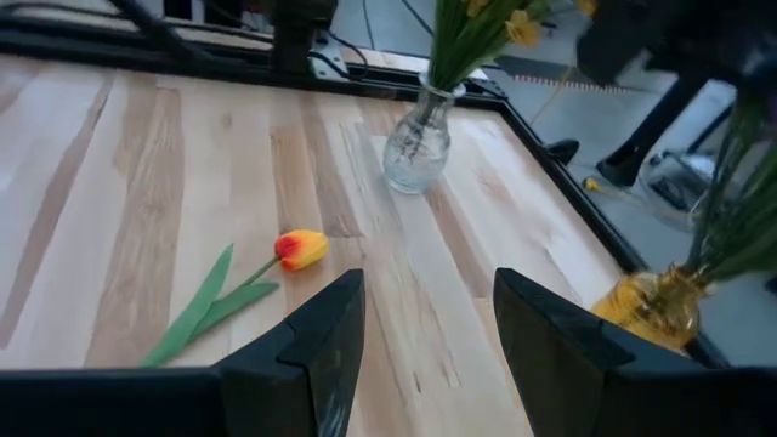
The leaf at (174, 340) is offset from the orange tulip at (300, 244), in the camera's directions, by 76 mm left, 65 mm down and 65 mm back.
Going from the leaf at (174, 340) to the amber vase at (648, 305) in camera left/right, up/down and forward/back terms: 357 mm right, 21 mm up and 21 mm forward.
